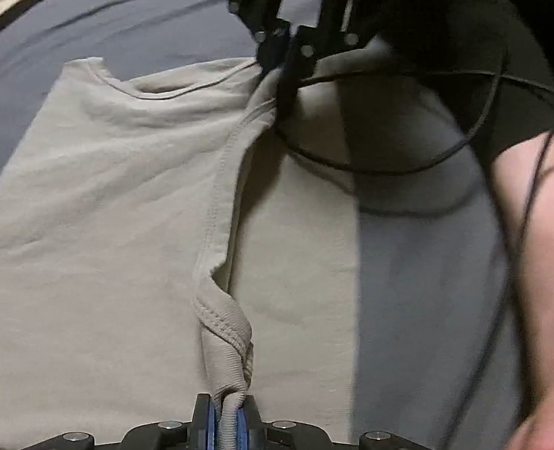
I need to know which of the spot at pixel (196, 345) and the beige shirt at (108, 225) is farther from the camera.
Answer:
The more distant is the beige shirt at (108, 225).
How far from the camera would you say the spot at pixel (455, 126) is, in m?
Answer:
Maybe 0.284m.
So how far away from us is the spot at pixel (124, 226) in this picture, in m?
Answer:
Roughly 0.243m from the viewpoint.
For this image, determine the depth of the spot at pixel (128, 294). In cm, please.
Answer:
Maybe 21.4cm.
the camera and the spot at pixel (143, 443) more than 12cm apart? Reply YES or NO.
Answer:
NO
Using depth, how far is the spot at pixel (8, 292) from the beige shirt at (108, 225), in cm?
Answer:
They're about 7.6cm apart.
